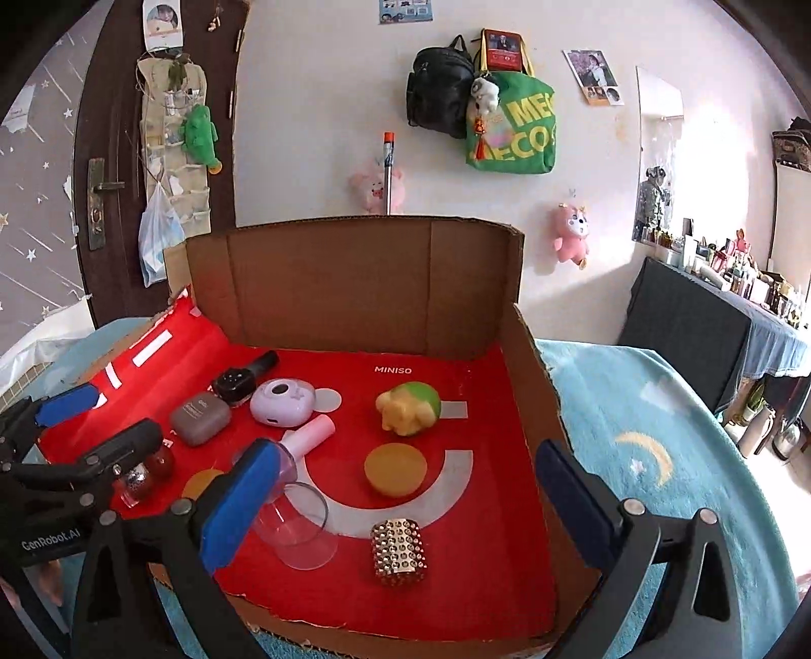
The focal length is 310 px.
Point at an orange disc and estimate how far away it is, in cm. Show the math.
Location: (395, 468)
Opposite edges: (364, 470), (427, 470)
Apparent size = 427 − 364 = 63 px
Physical size ≈ 3.7 cm
Depth = focal length × physical size ÷ apparent size = 310 × 3.7 ÷ 63 = 18.2 cm
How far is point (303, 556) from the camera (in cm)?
13.4
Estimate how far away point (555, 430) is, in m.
0.133
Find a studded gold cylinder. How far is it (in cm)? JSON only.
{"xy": [398, 552], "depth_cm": 12.2}
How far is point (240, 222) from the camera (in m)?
1.161
